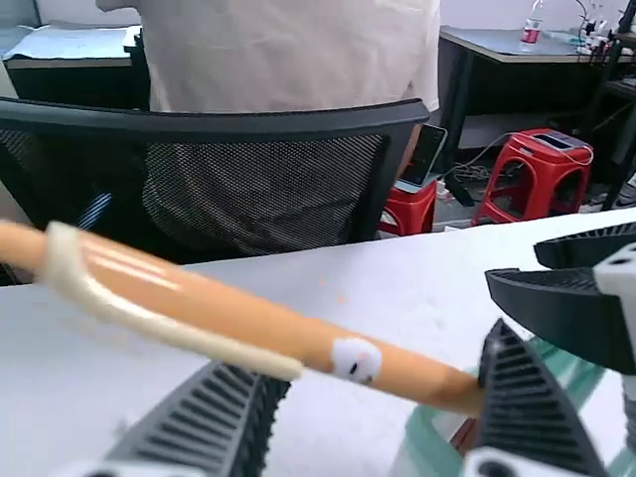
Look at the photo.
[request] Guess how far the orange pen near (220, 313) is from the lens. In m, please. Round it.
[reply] 0.09
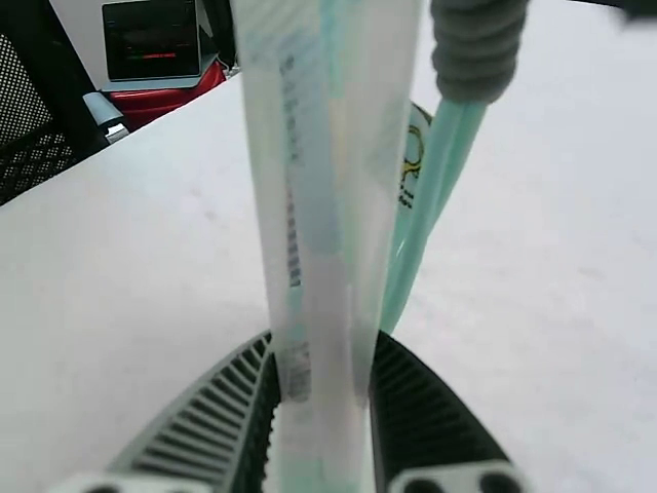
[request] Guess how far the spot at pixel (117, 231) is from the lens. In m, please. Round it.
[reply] 0.32
